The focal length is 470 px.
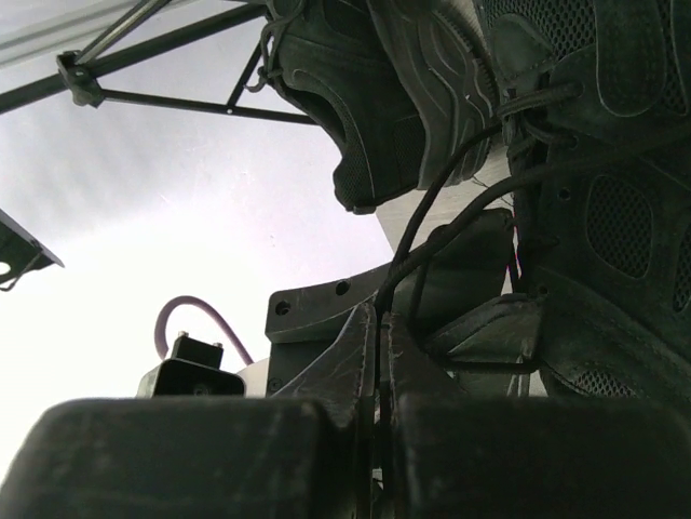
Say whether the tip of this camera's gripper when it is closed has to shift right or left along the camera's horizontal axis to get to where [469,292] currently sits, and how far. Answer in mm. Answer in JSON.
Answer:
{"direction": "right", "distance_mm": 30}

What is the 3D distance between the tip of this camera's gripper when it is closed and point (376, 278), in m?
0.03

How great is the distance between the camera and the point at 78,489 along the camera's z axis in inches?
1.26

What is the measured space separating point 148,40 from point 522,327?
0.58m

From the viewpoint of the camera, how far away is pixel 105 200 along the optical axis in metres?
0.78

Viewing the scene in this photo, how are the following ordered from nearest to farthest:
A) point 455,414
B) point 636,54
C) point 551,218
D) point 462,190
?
point 455,414 → point 636,54 → point 551,218 → point 462,190

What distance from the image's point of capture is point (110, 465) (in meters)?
0.03

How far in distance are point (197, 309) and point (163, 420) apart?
2.677 ft

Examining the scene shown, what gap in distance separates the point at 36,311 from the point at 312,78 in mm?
706

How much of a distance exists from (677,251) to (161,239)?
0.78 meters

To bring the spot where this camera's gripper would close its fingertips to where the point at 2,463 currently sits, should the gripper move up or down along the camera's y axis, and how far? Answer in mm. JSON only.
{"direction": "down", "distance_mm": 308}

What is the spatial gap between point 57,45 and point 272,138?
0.32 meters

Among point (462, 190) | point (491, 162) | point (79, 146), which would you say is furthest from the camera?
point (79, 146)

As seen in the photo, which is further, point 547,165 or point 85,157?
point 85,157

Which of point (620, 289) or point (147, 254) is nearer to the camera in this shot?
point (620, 289)

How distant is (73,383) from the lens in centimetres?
79.7

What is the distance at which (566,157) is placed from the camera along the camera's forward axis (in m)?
0.14

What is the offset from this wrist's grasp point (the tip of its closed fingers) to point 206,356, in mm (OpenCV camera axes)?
(-77, 29, 79)

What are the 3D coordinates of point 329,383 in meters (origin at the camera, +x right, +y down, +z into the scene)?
(-0.003, 0.022, 0.084)

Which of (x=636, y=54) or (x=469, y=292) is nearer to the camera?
(x=636, y=54)

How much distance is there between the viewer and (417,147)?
0.28 m

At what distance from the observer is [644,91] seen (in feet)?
0.39

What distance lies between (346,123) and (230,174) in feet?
1.82

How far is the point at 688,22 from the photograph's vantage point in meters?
0.11

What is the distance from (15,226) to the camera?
24.10 inches

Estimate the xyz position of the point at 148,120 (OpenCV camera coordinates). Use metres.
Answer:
(-0.312, -0.222, 0.776)

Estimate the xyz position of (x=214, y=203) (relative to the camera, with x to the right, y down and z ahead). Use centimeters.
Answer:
(-21.6, -9.2, 80.1)
